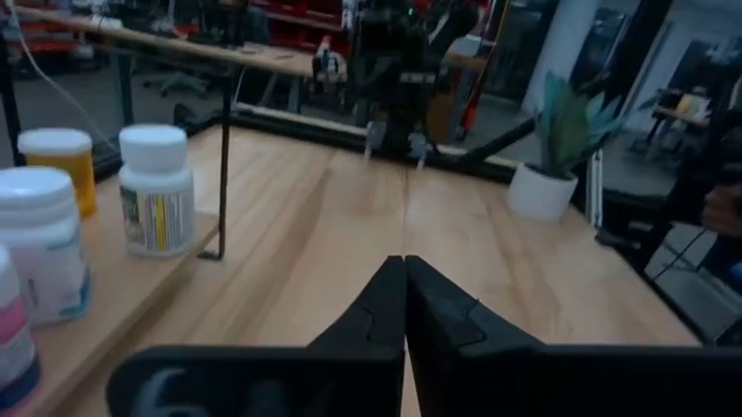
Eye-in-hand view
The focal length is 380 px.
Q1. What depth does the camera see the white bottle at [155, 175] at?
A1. 26.5cm.

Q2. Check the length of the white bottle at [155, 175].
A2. 9.8cm.

